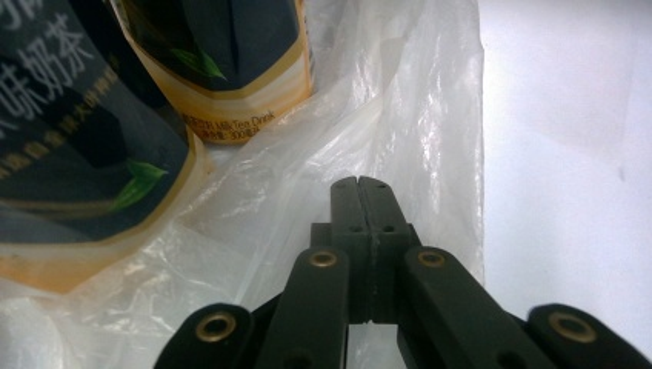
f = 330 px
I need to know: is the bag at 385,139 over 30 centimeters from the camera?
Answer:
no
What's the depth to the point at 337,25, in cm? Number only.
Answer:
14.8
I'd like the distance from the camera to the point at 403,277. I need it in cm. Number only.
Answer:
7.0
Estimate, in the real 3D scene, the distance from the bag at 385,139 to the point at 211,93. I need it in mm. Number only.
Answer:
58
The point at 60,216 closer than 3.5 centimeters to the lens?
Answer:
no
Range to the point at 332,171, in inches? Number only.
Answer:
4.2
